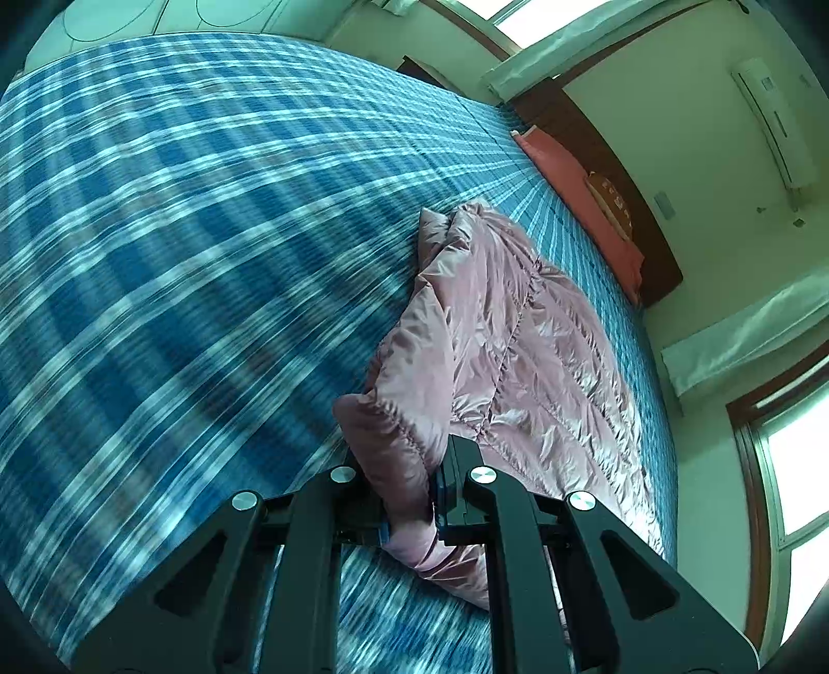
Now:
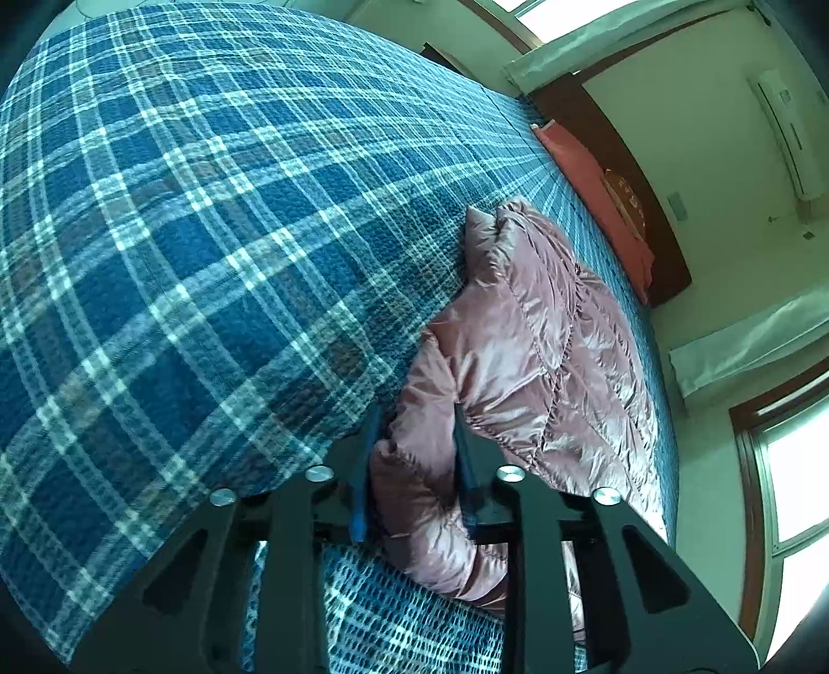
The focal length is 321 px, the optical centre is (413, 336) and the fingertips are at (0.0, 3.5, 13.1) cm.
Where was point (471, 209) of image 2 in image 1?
[424, 211]
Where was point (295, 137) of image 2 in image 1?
[229, 164]
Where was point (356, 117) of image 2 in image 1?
[297, 137]
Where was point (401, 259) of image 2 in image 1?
[327, 269]
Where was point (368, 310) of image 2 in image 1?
[286, 318]
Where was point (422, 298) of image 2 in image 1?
[346, 305]
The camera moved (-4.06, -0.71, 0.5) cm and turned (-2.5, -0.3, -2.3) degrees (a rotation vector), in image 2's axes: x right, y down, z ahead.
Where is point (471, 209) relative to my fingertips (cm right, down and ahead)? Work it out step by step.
Match in image 1: (424, 211)
Lens distortion: too large to triangulate
Depth by eye ≈ 24.1 cm
Right of the camera ≈ 4.7 cm
Down from the camera ≈ -10.3 cm
From the fingertips = (right, down, depth) - fingertips = (4.7, -10.3, 24.1) - (0.0, 3.5, 13.1) = (4.7, -13.8, 11.0) cm
If I closed now, would that point be between the fingertips? no
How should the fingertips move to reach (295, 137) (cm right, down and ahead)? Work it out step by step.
Match in image 1: (229, 164)
Lens distortion: too large to triangulate
Depth by eye ≈ 14.8 cm
Right of the camera ≈ -6.8 cm
Down from the camera ≈ -11.4 cm
From the fingertips = (right, down, depth) - fingertips = (-6.8, -11.4, 14.8) - (0.0, 3.5, 13.1) = (-6.8, -14.9, 1.7) cm
If I closed now, would that point be between the fingertips? no
